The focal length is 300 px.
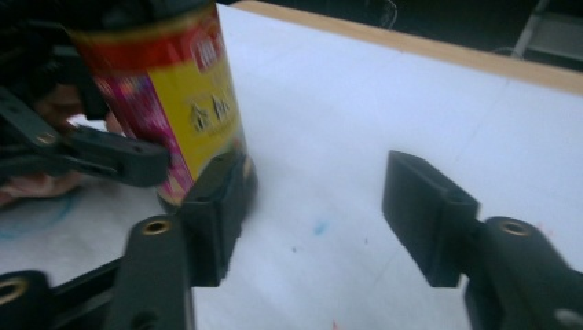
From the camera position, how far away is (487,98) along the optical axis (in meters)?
0.289

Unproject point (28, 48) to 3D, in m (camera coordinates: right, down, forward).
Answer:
(-0.136, -0.060, 0.154)

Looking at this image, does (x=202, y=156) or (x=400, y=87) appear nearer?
(x=202, y=156)

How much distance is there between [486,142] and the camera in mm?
245

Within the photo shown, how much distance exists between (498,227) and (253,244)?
5.71 inches

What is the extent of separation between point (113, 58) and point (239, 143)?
0.072 m

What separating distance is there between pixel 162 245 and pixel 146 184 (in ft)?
0.282

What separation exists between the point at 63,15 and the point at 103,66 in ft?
0.067

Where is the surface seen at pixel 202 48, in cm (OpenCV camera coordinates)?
(-3.6, -4.7, 12.2)

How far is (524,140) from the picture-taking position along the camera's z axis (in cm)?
24.3

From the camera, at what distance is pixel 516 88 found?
29.9 cm

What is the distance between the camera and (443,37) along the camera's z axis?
1641mm

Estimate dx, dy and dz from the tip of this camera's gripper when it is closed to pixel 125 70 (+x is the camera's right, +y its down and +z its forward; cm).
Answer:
(-7.2, -4.3, 0.1)

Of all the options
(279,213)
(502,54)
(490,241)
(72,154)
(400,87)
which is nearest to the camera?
(490,241)

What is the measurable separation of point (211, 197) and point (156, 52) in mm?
71

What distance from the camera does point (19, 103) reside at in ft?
0.432

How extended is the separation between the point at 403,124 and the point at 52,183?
0.271 m

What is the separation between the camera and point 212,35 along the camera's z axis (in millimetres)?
124

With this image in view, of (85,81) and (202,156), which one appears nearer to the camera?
(202,156)

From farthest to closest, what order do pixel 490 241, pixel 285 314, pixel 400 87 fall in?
pixel 400 87 → pixel 285 314 → pixel 490 241

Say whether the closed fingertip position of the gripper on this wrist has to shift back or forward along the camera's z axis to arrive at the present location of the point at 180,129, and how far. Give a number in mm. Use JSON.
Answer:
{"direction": "forward", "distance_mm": 21}

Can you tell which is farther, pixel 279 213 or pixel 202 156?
pixel 279 213

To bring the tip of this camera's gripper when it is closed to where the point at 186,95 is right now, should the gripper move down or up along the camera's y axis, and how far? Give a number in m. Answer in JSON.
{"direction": "up", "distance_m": 0.036}

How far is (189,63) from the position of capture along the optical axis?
0.120m

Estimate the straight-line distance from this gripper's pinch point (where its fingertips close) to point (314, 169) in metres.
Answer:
0.121

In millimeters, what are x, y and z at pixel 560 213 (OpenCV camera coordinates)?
(175, 32, 192)

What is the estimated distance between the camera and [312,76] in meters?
0.339
